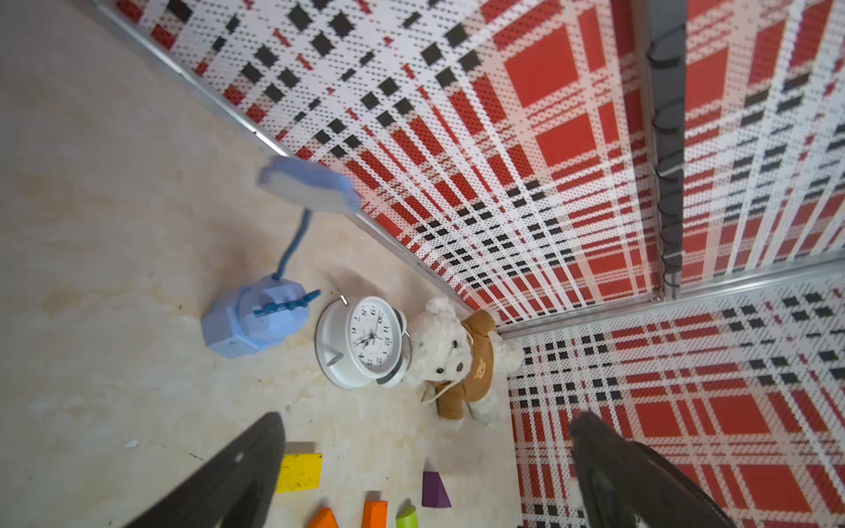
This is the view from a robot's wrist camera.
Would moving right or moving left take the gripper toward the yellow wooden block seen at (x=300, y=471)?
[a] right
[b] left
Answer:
[b]
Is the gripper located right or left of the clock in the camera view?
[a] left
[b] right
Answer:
[b]
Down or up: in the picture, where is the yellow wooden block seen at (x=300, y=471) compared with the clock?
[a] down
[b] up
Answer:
[a]
